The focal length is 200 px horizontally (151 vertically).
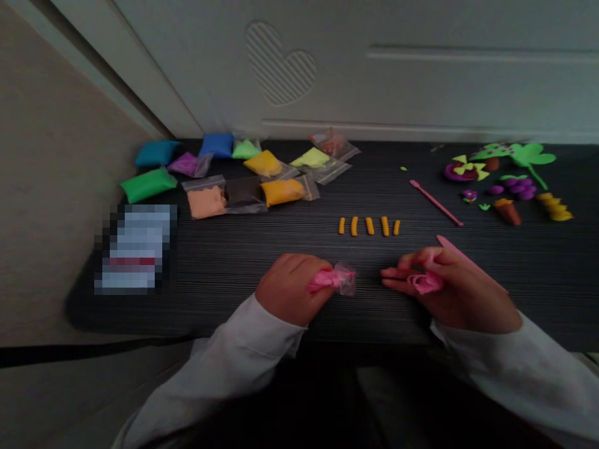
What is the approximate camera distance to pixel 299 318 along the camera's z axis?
177 millimetres

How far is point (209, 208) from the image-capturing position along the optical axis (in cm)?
27.3

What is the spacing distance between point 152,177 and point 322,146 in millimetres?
249

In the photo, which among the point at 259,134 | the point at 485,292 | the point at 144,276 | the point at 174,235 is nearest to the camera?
the point at 485,292

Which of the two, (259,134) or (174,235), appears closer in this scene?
(174,235)

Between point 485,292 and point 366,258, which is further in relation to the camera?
point 366,258

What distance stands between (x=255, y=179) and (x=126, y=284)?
23.4cm

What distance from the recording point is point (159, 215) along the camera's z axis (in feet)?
0.946

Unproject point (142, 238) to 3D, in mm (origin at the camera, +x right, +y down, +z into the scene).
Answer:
(-214, 26, 281)

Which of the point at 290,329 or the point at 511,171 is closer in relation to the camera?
the point at 290,329

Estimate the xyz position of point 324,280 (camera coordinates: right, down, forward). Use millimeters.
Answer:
(24, 72, 190)

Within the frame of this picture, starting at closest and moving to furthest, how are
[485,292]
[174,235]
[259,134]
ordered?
[485,292]
[174,235]
[259,134]

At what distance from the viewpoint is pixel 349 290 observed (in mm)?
190

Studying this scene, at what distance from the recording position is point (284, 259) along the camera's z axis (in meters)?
0.209

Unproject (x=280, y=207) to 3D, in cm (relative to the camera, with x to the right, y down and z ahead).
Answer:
(-2.7, -3.1, 28.2)

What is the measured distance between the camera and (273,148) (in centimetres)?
41.0

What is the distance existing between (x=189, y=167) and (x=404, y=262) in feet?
1.068

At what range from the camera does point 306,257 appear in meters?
0.202

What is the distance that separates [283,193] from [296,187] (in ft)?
0.073

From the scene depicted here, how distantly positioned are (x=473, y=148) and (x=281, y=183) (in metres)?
0.328

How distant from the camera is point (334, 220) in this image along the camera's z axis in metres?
0.267

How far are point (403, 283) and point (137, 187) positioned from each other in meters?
0.373

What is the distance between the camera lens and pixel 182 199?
11.44 inches
